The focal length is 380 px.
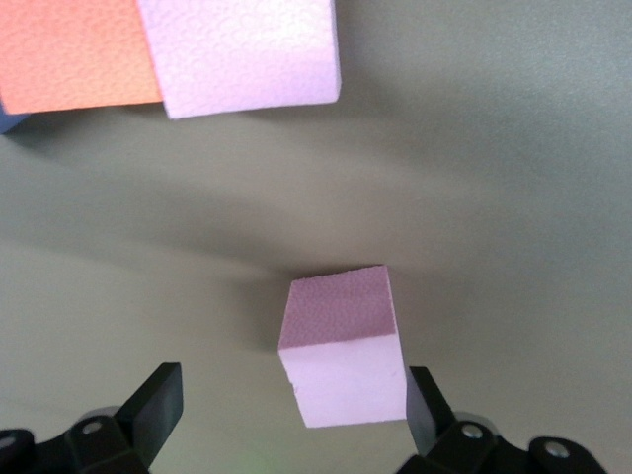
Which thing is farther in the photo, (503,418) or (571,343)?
(503,418)

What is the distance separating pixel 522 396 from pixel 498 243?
0.135 m

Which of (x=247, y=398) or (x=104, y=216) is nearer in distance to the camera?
(x=104, y=216)

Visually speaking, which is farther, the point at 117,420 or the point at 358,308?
the point at 358,308

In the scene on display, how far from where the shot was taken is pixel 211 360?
276 mm

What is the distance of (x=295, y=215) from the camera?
0.715ft

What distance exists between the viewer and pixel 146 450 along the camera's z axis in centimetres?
12.4

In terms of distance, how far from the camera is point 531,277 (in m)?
0.230

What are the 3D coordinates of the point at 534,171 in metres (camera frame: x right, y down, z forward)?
(0.113, -0.037, 0.199)

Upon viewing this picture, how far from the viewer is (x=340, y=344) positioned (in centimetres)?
18.4

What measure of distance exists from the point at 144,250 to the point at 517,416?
0.293m

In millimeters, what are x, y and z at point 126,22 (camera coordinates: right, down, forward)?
(-60, -69, 119)

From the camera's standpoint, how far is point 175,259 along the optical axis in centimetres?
23.6

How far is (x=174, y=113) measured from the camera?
0.132 metres

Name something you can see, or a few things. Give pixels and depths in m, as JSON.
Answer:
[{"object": "lone pink cube", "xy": [344, 358], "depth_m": 0.188}]

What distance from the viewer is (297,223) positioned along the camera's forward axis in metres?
0.220

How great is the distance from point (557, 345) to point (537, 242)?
84 mm

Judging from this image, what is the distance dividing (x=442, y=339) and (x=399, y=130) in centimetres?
14.3
